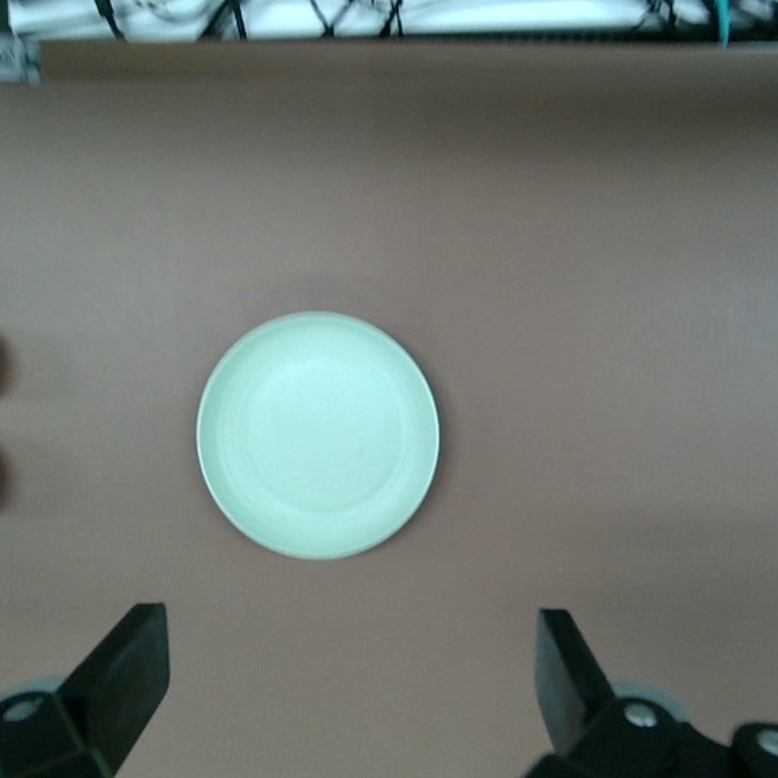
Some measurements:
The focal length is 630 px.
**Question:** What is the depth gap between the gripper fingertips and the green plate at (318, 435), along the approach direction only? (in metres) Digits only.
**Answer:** 0.44

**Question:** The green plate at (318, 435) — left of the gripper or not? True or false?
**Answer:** true

